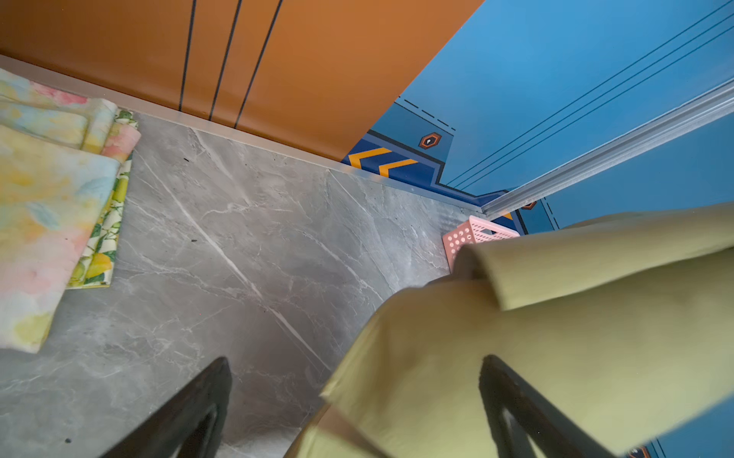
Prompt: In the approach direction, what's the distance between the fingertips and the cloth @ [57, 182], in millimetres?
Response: approximately 147 mm

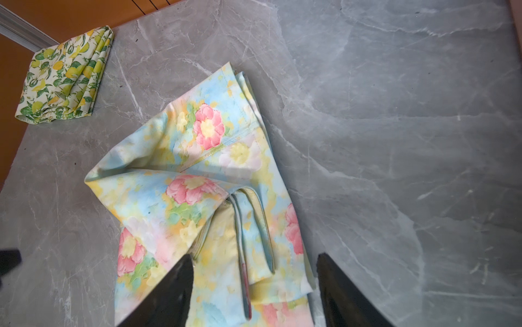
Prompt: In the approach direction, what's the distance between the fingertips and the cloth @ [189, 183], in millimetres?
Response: approximately 83 mm

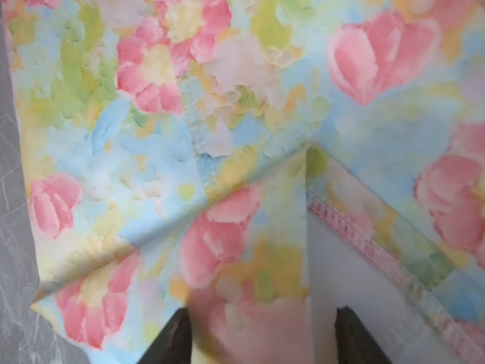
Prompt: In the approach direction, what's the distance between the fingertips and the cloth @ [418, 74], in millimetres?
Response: approximately 32 mm

